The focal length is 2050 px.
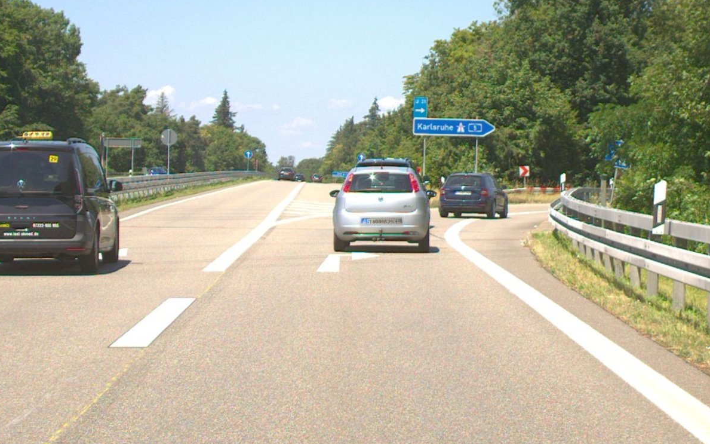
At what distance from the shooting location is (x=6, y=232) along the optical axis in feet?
84.0

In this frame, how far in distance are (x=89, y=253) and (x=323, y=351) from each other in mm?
9575

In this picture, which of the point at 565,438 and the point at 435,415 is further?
the point at 435,415

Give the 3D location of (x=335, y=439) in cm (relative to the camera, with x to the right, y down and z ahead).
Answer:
(-11, 118, 1118)

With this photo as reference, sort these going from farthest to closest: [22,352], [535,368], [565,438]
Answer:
[22,352], [535,368], [565,438]

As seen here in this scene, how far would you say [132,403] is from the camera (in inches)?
511

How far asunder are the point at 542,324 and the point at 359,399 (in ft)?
20.9

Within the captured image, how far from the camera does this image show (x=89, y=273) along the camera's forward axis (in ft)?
86.1

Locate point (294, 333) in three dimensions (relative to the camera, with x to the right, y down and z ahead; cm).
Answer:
(-53, 98, 1807)

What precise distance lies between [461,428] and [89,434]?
2.12 meters

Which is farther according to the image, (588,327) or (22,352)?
(588,327)

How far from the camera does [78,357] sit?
52.2ft

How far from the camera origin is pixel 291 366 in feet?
50.1

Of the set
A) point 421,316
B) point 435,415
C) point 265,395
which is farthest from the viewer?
point 421,316

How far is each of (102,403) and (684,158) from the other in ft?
78.0

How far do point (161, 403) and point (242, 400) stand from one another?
1.69ft

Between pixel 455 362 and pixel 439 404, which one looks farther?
pixel 455 362

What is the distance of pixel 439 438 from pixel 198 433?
1364 mm

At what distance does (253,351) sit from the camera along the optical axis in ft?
54.5

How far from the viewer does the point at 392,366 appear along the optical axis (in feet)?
50.3

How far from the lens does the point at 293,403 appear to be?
509 inches

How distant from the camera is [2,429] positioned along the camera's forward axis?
11666 millimetres

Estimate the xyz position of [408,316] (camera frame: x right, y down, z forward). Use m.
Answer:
(0.52, 0.93, 20.23)
